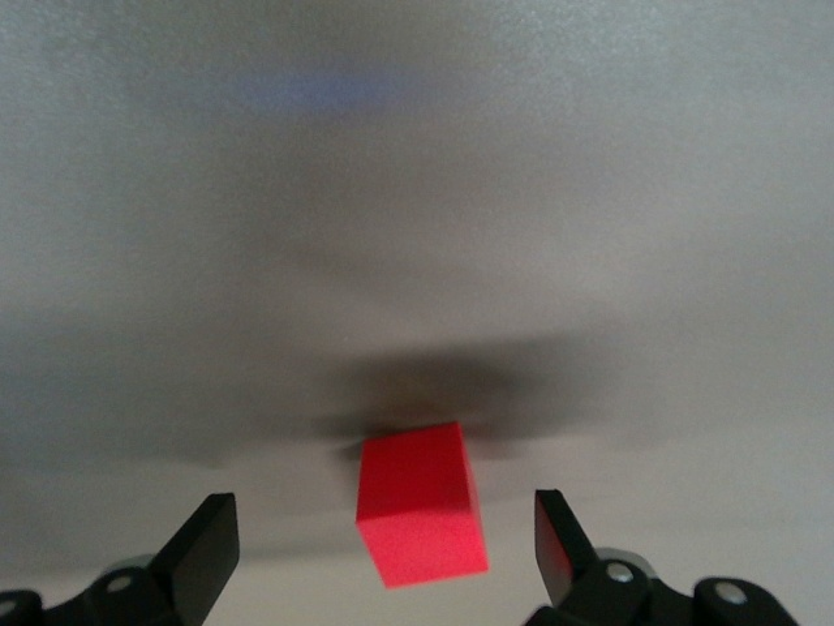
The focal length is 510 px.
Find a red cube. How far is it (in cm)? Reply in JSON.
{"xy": [418, 518], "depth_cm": 14.9}
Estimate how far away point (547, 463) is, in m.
0.182
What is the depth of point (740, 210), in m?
0.136
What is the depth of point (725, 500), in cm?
19.4
